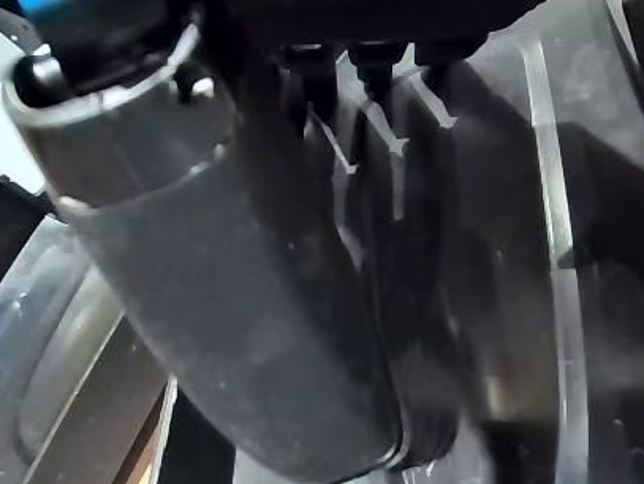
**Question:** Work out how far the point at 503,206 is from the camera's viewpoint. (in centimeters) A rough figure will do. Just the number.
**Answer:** 12

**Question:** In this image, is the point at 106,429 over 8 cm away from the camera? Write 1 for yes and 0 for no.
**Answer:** 1

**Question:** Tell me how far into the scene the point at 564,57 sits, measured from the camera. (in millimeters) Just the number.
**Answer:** 119

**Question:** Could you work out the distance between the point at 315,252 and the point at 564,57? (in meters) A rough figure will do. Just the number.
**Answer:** 0.09

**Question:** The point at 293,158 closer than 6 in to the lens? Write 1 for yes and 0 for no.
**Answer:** 1

